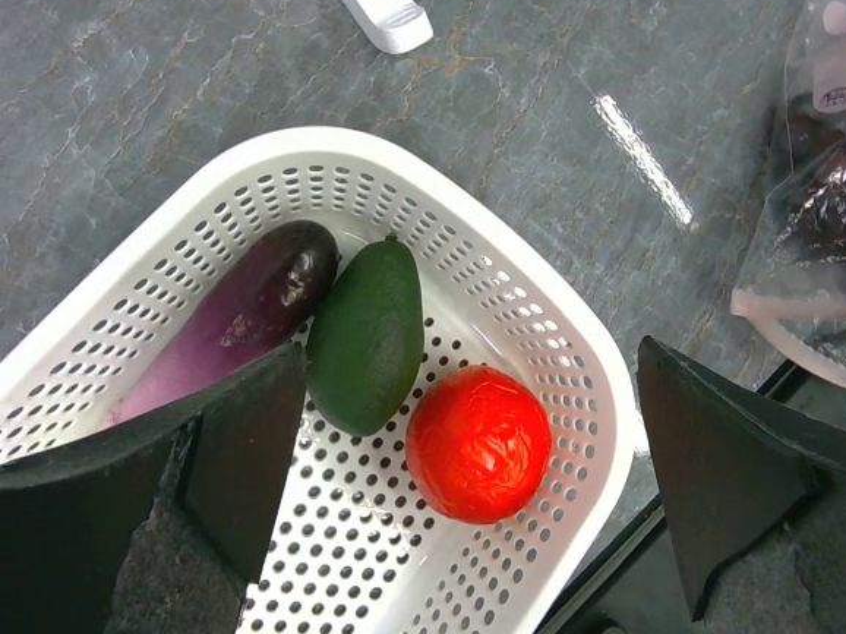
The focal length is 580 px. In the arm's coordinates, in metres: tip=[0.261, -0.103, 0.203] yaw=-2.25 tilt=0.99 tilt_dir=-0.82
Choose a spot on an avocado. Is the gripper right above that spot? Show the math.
Avocado: at (366, 334)
Spot straight below the gripper: (416, 347)
Offset right in the image ≈ -0.025 m
Offset up in the image ≈ 0.007 m
Image right, in the arm's axes = (cos(yaw), sin(yaw)) = (cos(-2.25), sin(-2.25)) = (-0.628, -0.778)
Image up, in the arm's axes = (-sin(yaw), cos(yaw)) = (0.778, -0.628)
Move = offset right × image right + offset up × image up = -0.025 × (-0.628, -0.778) + 0.007 × (0.778, -0.628) = (0.021, 0.015) m
Goal = tip + move = (0.261, -0.103) + (0.021, 0.015) = (0.282, -0.088) m
Length of the move = √(0.021² + 0.015²) = 0.026 m
Lined up (within 0.02 m)? 0.026 ≥ 0.02, so no
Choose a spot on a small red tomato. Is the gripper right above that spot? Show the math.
Small red tomato: at (479, 439)
Spot straight below the gripper: (416, 347)
Offset right in the image ≈ 0.028 m
Offset up in the image ≈ -0.044 m
Image right, in the arm's axes = (cos(yaw), sin(yaw)) = (cos(-2.25), sin(-2.25)) = (-0.628, -0.778)
Image up, in the arm's axes = (-sin(yaw), cos(yaw)) = (0.778, -0.628)
Move = offset right × image right + offset up × image up = 0.028 × (-0.628, -0.778) + (-0.044) × (0.778, -0.628) = (-0.052, 0.006) m
Goal = tip + move = (0.261, -0.103) + (-0.052, 0.006) = (0.209, -0.097) m
Length of the move = √((-0.052)² + 0.006²) = 0.052 m
Lined up (within 0.02 m)? 0.052 ≥ 0.02, so no
